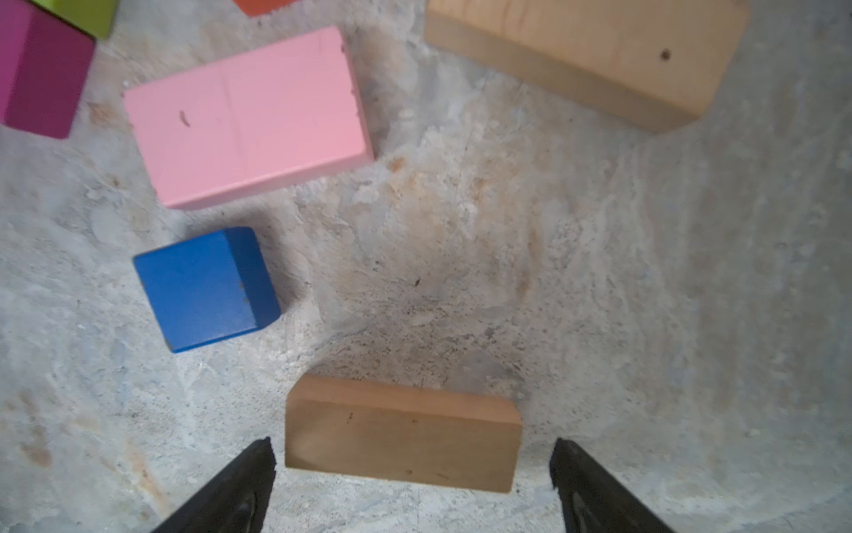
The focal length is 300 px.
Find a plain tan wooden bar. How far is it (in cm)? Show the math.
Location: (362, 428)
Opposite edges: (285, 419), (518, 447)
Apparent size = √((518 - 285)² + (447 - 419)²) = 235 px
Actual size ≈ 7.5 cm
Distance from the camera = focal length × actual size / apparent size = 300 × 7.5 / 235 = 9.6 cm
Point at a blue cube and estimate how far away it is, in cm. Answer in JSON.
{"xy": [205, 280], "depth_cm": 8.6}
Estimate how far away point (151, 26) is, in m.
0.09
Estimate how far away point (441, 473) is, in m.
0.10
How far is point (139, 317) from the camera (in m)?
0.10
